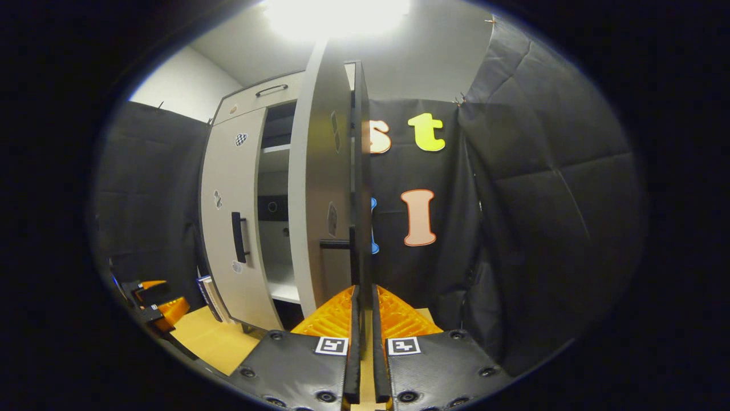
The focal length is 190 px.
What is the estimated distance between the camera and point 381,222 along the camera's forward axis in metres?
0.220

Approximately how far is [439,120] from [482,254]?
21.0cm

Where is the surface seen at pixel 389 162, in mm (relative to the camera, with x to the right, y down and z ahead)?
(30, -68, 225)

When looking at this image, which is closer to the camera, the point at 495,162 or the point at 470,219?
the point at 495,162

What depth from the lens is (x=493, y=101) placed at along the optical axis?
102mm

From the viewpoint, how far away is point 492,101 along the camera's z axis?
0.341ft

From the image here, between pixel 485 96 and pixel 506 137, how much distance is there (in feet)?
0.197

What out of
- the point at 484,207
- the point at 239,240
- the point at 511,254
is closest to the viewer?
the point at 239,240

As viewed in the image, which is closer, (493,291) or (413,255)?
(493,291)

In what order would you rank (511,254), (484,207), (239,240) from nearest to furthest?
1. (239,240)
2. (511,254)
3. (484,207)

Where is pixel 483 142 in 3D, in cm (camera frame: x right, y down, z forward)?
(11.9, -7.7, 14.6)

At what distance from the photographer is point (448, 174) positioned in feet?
0.697

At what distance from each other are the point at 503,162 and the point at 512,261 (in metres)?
0.096

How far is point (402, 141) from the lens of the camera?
0.737ft

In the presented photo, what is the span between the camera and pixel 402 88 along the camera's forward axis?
257 mm

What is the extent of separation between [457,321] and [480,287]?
0.069 meters

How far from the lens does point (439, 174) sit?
21.4cm

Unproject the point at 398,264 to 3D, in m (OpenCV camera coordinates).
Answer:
(0.039, 0.077, 0.214)

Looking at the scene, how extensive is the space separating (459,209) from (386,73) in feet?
1.035

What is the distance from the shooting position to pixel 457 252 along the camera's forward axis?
19.8 cm

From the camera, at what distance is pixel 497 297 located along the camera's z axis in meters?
0.134

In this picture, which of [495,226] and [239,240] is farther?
[495,226]
